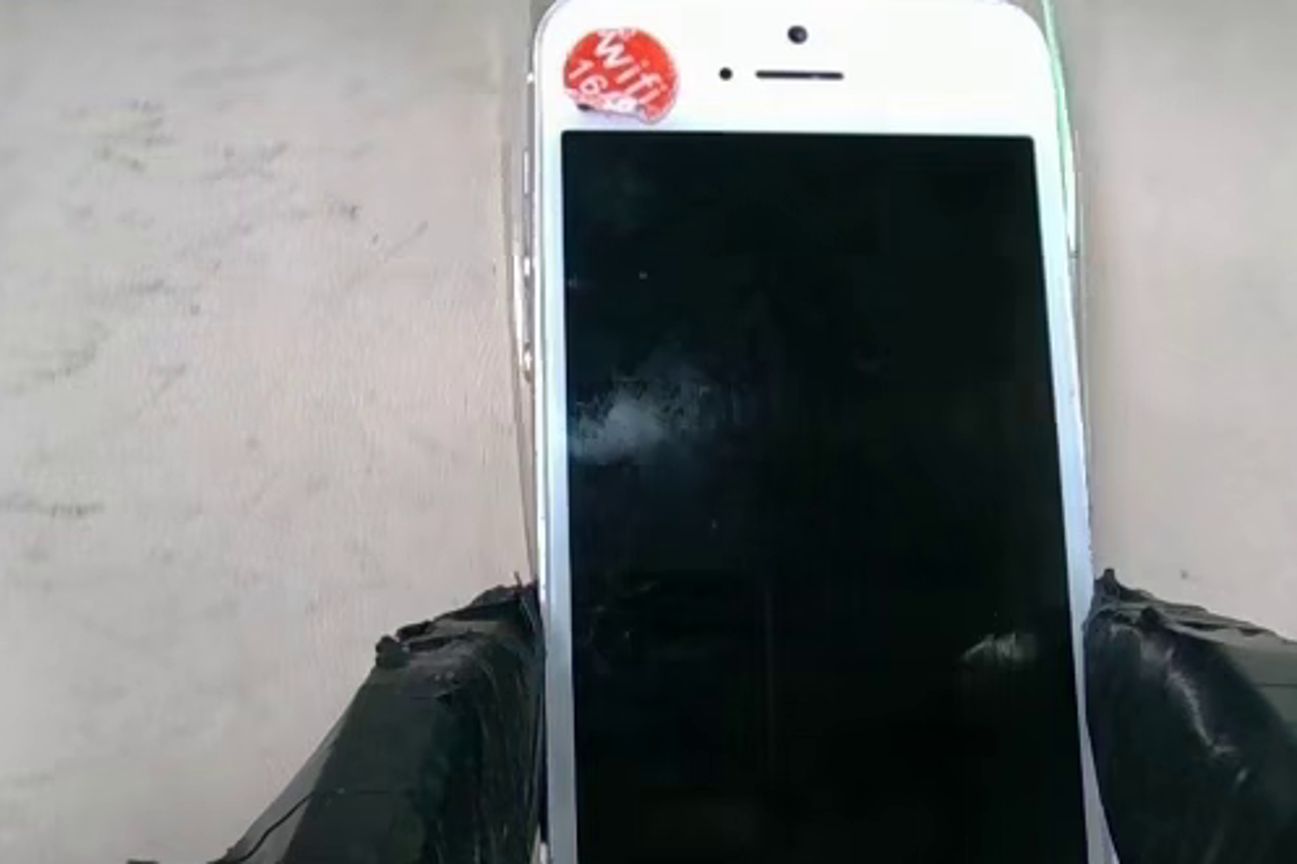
For a two-finger grasp, how wide is the small red sticker? Round it.
Close to 1 cm.
How far is the small red sticker from where the picture was taken? Round it.
Around 11 cm.
